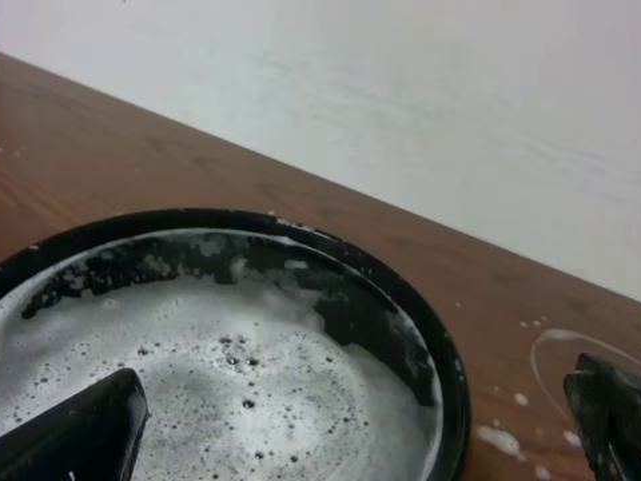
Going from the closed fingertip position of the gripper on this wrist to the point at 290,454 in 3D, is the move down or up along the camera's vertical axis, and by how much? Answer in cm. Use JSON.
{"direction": "down", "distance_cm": 9.6}

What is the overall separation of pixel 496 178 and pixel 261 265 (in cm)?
34.2

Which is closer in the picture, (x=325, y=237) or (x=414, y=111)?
(x=325, y=237)

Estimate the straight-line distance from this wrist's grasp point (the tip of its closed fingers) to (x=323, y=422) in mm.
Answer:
212

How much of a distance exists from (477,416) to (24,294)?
1.156 ft

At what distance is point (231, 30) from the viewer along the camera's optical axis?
643mm

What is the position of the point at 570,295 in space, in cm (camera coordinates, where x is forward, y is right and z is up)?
(52.0, 31.1, -6.9)

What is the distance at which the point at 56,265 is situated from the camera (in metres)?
0.364

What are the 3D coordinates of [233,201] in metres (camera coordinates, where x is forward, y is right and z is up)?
(0.547, -0.108, 0.049)

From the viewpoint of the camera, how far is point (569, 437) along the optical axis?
0.325 metres

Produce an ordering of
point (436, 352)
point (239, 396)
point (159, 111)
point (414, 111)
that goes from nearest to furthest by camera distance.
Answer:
point (239, 396) < point (436, 352) < point (414, 111) < point (159, 111)

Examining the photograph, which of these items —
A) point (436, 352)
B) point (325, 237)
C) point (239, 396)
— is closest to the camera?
point (239, 396)

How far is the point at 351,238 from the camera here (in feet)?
1.731

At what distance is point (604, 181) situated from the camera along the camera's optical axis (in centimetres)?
51.5

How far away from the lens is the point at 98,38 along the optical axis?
0.757 metres

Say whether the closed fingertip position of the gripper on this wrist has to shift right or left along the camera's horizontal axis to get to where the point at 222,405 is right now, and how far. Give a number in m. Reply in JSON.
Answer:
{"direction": "left", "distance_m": 0.069}

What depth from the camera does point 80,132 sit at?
24.51 inches

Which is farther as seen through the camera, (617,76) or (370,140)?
(370,140)

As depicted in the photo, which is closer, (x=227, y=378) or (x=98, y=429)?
(x=98, y=429)

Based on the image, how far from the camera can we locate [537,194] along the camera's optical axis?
0.553 meters

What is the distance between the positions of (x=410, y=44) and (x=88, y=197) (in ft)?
1.390

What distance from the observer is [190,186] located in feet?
1.817

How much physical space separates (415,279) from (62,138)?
50.1 centimetres

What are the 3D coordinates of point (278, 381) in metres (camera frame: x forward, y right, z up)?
(0.311, -0.030, -0.100)

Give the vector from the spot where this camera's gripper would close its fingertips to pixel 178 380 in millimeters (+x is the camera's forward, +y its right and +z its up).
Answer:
(200, -100, -59)

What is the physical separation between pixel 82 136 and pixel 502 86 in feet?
1.852

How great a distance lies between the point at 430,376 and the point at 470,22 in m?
0.417
